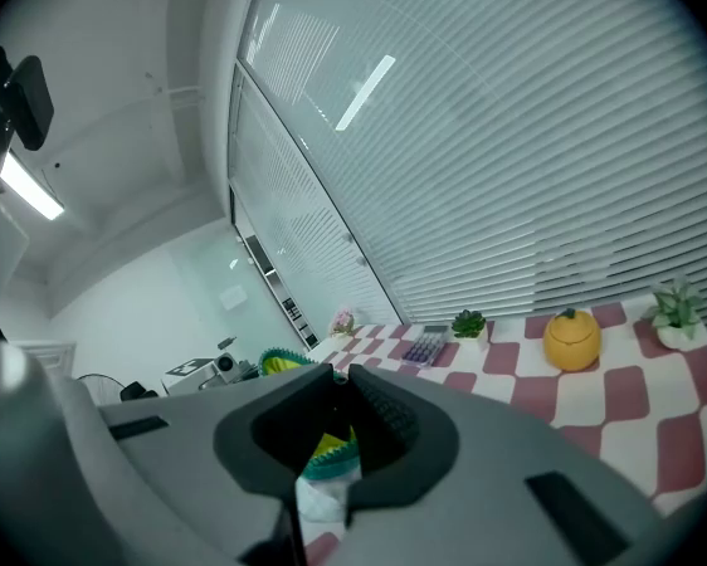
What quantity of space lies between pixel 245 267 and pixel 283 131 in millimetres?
1784

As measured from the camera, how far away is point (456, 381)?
0.322m

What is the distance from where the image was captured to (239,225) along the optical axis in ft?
6.670

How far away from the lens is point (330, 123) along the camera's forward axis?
474 millimetres

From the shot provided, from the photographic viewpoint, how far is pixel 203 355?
1.609m

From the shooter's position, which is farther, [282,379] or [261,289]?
[261,289]

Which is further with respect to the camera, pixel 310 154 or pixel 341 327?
pixel 341 327

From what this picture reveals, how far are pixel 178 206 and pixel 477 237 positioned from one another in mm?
2906

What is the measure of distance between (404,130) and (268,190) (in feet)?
2.920

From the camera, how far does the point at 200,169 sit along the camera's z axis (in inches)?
73.18

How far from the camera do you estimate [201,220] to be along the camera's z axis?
1854 mm

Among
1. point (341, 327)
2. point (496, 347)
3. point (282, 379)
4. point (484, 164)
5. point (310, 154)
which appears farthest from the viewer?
point (341, 327)

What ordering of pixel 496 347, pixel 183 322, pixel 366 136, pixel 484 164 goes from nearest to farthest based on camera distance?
pixel 484 164, pixel 496 347, pixel 366 136, pixel 183 322

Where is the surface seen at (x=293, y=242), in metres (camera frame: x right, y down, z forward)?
(-0.338, -0.231, 1.028)

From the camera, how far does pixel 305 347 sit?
2.189 meters

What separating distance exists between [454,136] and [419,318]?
0.534 m

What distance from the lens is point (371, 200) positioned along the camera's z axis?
0.535 meters

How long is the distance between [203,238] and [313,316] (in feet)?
5.630

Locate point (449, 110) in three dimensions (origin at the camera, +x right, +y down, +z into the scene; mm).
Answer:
(196, -340, 272)

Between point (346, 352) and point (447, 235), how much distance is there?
1.732 feet

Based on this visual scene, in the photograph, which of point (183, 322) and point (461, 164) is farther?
point (183, 322)

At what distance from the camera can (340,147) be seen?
504 mm

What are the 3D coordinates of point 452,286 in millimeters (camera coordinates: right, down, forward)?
(269, 10, 487)
